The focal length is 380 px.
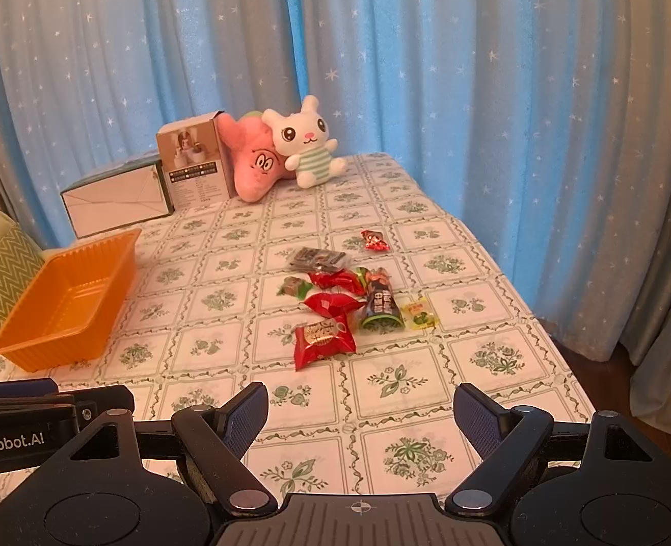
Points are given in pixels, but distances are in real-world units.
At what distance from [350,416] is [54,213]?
1.570m

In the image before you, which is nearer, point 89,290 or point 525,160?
point 89,290

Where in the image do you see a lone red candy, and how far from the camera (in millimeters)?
(374, 241), 538 millimeters

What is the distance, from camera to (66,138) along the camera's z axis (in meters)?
1.077

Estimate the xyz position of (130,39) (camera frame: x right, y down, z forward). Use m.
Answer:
(-0.620, -0.702, 0.857)

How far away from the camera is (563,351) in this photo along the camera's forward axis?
1232 mm

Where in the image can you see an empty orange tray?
(69, 302)

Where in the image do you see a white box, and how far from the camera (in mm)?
(117,200), 747 mm

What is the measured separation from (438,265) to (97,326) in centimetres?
45.0

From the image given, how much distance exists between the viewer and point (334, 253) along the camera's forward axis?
1.695 ft

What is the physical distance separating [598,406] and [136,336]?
1356 millimetres

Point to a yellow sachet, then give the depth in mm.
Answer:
(420, 316), 400 mm

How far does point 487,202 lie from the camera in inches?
39.41

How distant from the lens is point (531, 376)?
0.317 metres

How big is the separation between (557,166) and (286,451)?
3.412 ft

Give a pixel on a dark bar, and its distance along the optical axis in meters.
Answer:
(318, 259), 0.506 meters

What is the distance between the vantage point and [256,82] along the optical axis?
867mm

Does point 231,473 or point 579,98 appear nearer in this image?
point 231,473

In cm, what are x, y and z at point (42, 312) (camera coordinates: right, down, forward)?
(-49.2, 5.5, 49.4)

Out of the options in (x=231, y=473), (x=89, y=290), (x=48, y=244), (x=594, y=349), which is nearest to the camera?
(x=231, y=473)

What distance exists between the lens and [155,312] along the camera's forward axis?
1.619 feet

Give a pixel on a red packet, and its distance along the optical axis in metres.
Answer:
[323, 339], 0.366 metres

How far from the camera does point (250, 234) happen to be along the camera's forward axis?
0.634 meters
